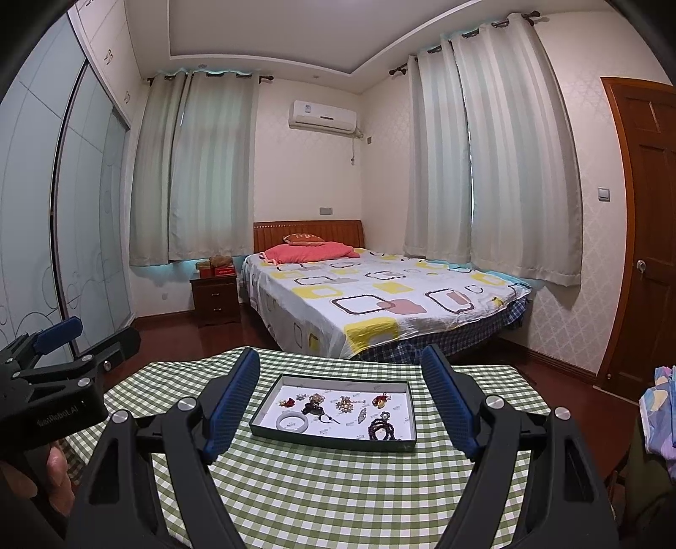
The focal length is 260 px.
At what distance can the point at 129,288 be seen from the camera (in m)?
2.032

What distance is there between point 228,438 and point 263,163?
296.3 cm

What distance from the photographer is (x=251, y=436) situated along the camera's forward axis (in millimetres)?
445

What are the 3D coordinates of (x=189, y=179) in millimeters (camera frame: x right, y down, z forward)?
(-1520, -1049, 2127)

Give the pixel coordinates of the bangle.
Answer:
(290, 421)

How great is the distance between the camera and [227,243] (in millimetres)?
2456

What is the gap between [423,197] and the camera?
87.25 inches

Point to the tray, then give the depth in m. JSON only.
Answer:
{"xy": [334, 439], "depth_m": 0.415}

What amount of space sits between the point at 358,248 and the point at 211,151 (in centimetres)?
201.0

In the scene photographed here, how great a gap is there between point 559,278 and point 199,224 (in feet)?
9.993

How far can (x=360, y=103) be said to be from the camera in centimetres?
293.9

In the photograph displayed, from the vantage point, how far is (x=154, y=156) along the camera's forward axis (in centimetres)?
187.3

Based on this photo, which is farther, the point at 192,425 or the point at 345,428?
the point at 345,428

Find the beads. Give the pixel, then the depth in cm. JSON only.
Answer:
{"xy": [382, 427], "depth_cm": 47.8}

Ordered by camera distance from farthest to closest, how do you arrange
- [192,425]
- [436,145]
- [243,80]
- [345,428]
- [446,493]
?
1. [243,80]
2. [436,145]
3. [345,428]
4. [446,493]
5. [192,425]

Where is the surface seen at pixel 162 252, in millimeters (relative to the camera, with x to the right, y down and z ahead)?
(-1761, -310, 2099)

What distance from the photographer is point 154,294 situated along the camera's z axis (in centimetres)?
222.1

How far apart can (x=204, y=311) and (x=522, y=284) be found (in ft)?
8.733

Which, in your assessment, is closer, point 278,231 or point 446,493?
point 446,493

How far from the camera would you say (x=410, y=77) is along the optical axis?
1968 mm
